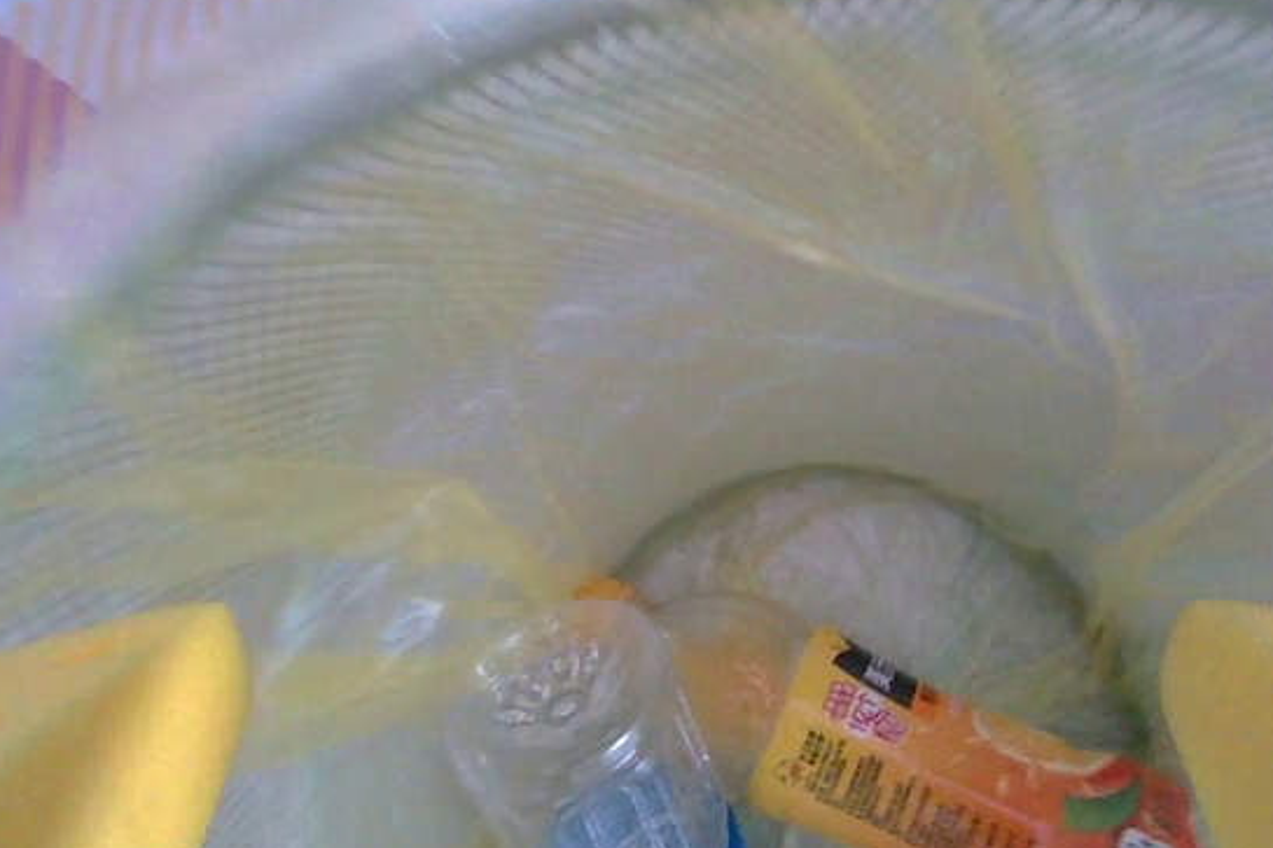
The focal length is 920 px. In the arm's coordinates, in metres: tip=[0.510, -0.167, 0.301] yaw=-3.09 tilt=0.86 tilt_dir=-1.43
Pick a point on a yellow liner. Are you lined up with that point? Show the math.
Yellow liner: pixel (316, 515)
Where the gripper would land, going straight down: (772, 680)
Offset right in the picture ≈ -0.073 m
Offset up in the picture ≈ 0.025 m
Picture right, in the arm's axes = (cos(yaw), sin(yaw)) = (cos(-3.09), sin(-3.09)) = (-0.999, -0.052)
Picture up, in the arm's axes = (-sin(yaw), cos(yaw)) = (0.052, -0.999)
Move = offset right × picture right + offset up × picture up = -0.073 × (-0.999, -0.052) + 0.025 × (0.052, -0.999) = (0.074, -0.021) m
Target = tip + move = (0.510, -0.167) + (0.074, -0.021) = (0.584, -0.188) m
Distance to move = √(0.074² + (-0.021)²) = 0.077 m
Lined up (within 0.02 m)? 0.077 ≥ 0.02, so no
